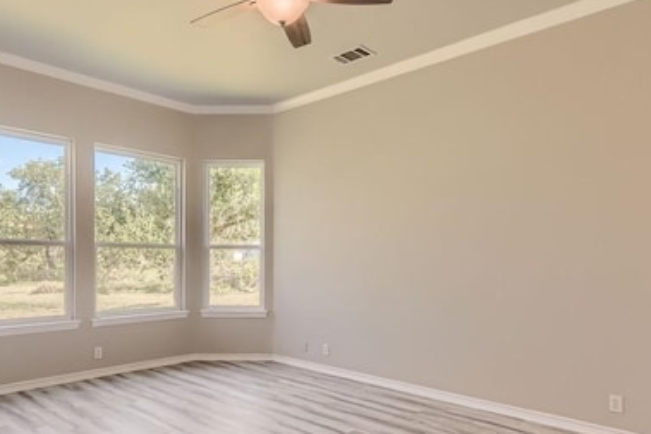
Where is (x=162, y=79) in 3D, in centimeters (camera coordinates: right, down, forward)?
(-171, -141, 502)

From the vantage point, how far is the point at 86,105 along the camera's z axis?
16.1ft

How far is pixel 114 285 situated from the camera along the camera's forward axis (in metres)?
5.09

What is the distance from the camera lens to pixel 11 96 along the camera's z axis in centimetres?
432

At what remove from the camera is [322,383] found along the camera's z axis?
15.8 ft

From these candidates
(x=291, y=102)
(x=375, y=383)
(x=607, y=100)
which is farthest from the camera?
(x=291, y=102)

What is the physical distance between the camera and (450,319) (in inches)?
175

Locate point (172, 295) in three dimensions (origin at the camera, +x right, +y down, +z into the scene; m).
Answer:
(-1.87, 0.97, 5.68)

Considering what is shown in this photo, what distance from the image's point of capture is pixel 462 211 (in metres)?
4.47

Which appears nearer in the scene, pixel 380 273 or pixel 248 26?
pixel 248 26

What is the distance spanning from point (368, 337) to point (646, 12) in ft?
10.9

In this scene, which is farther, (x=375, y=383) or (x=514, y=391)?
(x=375, y=383)

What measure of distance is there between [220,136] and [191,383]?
2974mm

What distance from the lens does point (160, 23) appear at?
151 inches

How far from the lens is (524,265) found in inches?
162

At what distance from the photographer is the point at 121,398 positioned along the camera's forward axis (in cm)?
403

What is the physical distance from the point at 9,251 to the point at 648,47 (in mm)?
5317

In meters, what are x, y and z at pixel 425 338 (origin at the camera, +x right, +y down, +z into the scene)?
(0.90, 1.14, 4.58)

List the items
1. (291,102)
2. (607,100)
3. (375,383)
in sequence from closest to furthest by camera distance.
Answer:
(607,100) → (375,383) → (291,102)

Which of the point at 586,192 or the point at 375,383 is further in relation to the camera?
the point at 375,383

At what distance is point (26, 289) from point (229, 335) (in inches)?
92.9

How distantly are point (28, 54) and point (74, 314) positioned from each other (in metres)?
2.52

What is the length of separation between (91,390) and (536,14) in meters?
4.92
